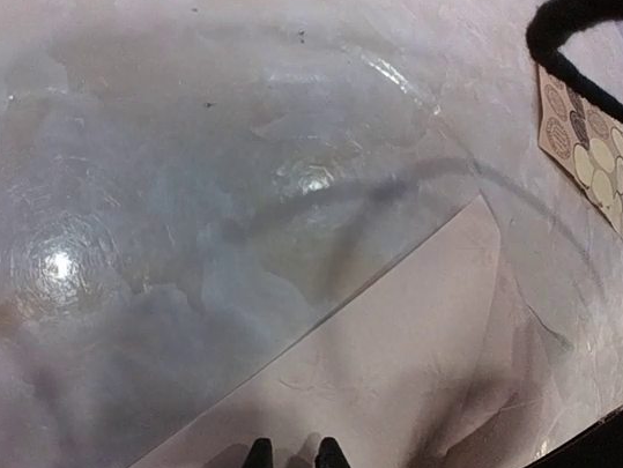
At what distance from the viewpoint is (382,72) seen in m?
0.14

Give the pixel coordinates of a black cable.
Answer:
(550, 34)

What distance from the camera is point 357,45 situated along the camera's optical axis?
0.462 feet

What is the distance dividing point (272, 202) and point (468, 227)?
0.254ft

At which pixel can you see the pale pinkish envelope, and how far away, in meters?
(382, 366), 0.115 meters

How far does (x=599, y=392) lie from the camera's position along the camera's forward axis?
0.579ft

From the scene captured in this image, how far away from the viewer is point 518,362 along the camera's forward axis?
0.470 feet

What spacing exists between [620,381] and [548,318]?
10.5 cm

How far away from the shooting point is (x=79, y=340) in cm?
8.1

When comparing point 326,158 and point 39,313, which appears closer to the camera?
point 39,313

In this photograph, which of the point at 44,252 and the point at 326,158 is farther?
the point at 326,158

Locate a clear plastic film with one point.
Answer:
(208, 205)

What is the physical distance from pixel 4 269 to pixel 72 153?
0.03 m

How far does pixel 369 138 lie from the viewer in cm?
13.2

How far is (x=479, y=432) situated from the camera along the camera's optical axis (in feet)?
0.42

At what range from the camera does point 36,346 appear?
0.251ft

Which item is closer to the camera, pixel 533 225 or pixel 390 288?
pixel 390 288

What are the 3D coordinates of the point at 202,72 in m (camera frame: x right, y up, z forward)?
(-0.031, 0.048, 0.110)

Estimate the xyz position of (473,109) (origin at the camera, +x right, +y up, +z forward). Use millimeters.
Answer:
(71, 55, 165)

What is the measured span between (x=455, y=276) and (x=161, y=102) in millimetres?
110
